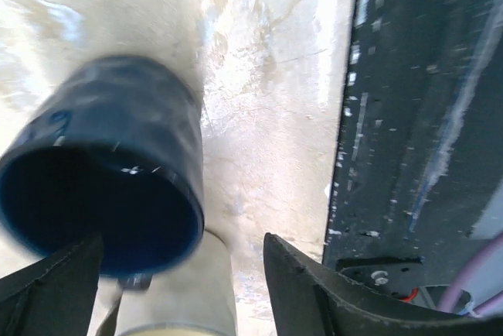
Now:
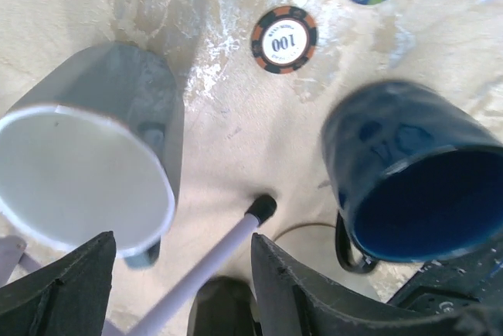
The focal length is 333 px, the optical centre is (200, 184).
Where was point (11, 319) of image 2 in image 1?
on the gripper
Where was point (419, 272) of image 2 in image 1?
[325, 245]
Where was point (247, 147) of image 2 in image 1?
hidden
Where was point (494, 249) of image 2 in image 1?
[394, 200]
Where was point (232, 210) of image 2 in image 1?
hidden
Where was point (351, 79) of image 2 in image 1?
[52, 76]
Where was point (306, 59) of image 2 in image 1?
out of view
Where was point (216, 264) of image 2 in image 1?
hidden
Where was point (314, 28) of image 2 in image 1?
out of view
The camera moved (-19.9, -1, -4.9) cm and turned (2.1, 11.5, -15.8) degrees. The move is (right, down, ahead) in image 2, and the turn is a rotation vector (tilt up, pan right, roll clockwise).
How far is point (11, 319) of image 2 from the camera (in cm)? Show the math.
Same point in image 1: it moves with the camera, so can't triangulate
Estimated depth ≈ 6.4 cm
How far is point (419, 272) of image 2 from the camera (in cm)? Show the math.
Same point in image 1: (325, 245)
Lens distortion: small
Without the rotation = (325, 245) rotated by (-2.1, -11.5, 15.8) degrees = (233, 276)
Shift in x = 233 − 419 = -186 px
Pixels from centre = 233 − 200 = 33 px
Depth = (focal length × move right − pixels from centre × move ahead) ÷ shift = (333 × (-19.9) − 33 × (-4.9)) ÷ (-186) = (-6626.7 − (-161.7)) ÷ (-186) = -6465 ÷ (-186) = 34.8 cm
